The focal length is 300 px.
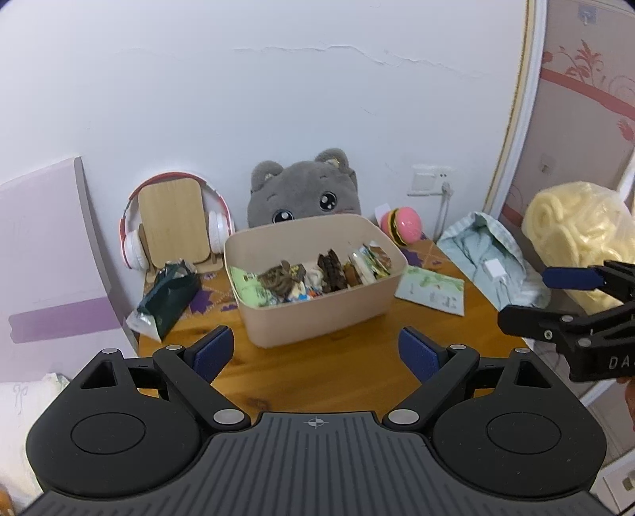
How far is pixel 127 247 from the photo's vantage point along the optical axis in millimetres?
502

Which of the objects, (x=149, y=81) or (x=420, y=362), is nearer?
(x=420, y=362)

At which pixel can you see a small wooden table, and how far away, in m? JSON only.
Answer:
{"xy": [317, 378], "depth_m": 0.443}

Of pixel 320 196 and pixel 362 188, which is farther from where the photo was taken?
pixel 362 188

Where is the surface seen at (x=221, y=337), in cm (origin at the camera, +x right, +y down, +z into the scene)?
(-4.2, 3.5, 12.4)

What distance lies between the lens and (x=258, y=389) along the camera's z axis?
0.416 metres

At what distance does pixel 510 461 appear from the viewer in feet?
0.127

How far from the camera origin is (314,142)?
605 mm

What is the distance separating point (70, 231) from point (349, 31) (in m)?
0.674

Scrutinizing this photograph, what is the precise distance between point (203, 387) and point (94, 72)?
0.583 m

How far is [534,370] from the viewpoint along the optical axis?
2.80 inches

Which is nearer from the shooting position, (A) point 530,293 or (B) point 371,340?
(B) point 371,340

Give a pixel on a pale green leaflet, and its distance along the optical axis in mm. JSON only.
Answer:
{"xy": [430, 289], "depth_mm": 619}

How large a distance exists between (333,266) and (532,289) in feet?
1.832

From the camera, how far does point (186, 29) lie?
1.213 feet

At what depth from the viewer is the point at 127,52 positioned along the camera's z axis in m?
0.348

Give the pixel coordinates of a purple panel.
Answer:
[48, 255]

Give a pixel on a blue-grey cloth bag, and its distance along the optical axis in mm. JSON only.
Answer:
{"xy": [487, 255], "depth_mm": 774}

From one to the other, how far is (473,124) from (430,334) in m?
0.615

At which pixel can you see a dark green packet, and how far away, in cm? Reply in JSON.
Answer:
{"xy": [169, 295], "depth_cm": 48.4}

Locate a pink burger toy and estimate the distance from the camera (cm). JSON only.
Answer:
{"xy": [401, 224], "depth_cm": 65.0}

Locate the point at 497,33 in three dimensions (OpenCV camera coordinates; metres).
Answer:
(0.513, -0.636, 0.543)

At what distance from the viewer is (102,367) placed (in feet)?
0.241
